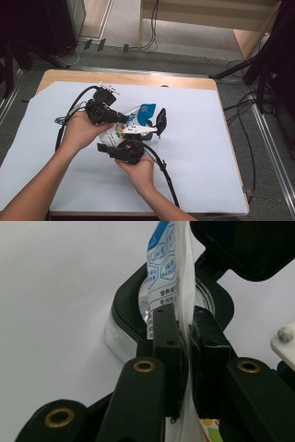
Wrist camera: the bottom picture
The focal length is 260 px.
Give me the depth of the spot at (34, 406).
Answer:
Relative to the camera, the spot at (34, 406) sits at a depth of 8.3 inches.
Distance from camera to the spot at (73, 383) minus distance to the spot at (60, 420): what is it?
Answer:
From the viewpoint, the spot at (73, 383) is farther than the spot at (60, 420) by approximately 6.4 inches.
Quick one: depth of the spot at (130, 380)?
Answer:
The photo places the spot at (130, 380) at a depth of 2.7 inches.
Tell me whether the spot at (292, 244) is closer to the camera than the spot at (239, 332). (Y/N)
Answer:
Y.
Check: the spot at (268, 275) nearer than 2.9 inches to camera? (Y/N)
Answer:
N.
